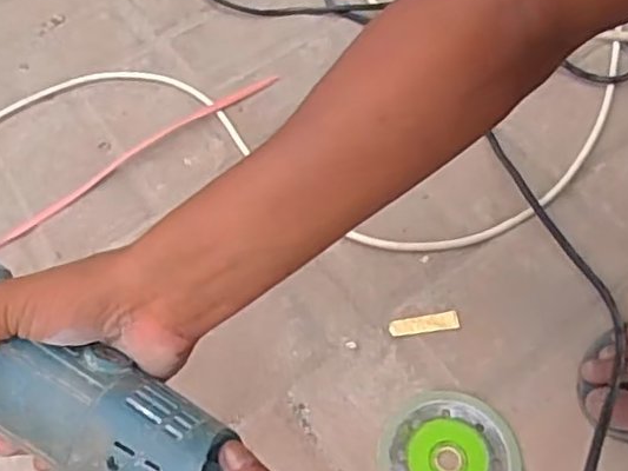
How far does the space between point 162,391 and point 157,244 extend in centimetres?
7.1

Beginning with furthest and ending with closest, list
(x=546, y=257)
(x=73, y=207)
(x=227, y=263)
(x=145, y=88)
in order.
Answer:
(x=145, y=88) → (x=73, y=207) → (x=546, y=257) → (x=227, y=263)

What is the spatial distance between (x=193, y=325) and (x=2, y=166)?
1.545ft

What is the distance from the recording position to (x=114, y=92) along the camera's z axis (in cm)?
76.9

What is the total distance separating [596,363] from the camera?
1.805ft

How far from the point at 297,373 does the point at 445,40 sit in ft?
1.08

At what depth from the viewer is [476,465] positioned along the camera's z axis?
534 mm

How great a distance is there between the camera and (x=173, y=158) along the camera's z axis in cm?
70.8

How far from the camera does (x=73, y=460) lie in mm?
328

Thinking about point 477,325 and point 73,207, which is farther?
point 73,207

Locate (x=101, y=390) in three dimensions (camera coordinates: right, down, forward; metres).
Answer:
(-0.099, 0.072, 0.333)

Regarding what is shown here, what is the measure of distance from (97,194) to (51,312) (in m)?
0.38

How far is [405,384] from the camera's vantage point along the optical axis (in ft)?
1.87

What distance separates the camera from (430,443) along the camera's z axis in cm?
54.5

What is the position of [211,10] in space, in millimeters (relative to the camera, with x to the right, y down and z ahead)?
(-123, -270, 833)

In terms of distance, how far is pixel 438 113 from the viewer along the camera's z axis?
0.35 meters

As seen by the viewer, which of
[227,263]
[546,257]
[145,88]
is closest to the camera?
[227,263]

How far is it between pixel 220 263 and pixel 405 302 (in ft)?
0.98

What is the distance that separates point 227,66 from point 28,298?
499mm

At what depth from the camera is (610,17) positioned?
13.03 inches

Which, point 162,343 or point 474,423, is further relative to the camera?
point 474,423

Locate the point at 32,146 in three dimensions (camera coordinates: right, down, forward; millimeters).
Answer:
(-296, -94, 738)

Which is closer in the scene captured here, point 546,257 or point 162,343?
point 162,343
